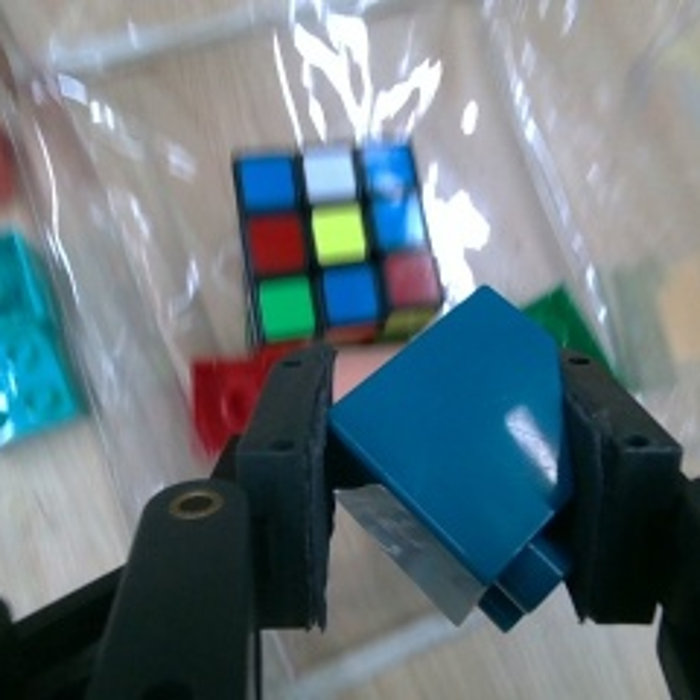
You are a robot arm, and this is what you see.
Q1. If a cursor that belongs on the red brick at (x=226, y=398) sat on the blue sloped brick at (x=447, y=444) instead, which way would it be off, left or right?
(a) right
(b) left
A1. (a) right

Q2. If the wrist camera were aimed at the colour cube at (x=336, y=243), which way should it pan to aim at the green brick at (x=561, y=313), left or right?
(a) right
(b) left
A2. (a) right

Q3. Suppose the gripper picks items starting from the bottom of the frame and working up. Which of the colour cube at (x=336, y=243) or the red brick at (x=226, y=398) does it pick second?
(a) the red brick
(b) the colour cube
A3. (b) the colour cube

Q4. If your gaze crosses the photo side to side and lands on the colour cube at (x=336, y=243) earlier than the green brick at (x=561, y=313), which edge is it heading toward, right or left?
(a) right
(b) left
A4. (a) right

Q5. In normalised coordinates running from -1 at the right edge to +1 at the left edge, is the red brick at (x=226, y=398)'s horizontal coordinate negative or positive?
(a) positive
(b) negative
A5. (a) positive

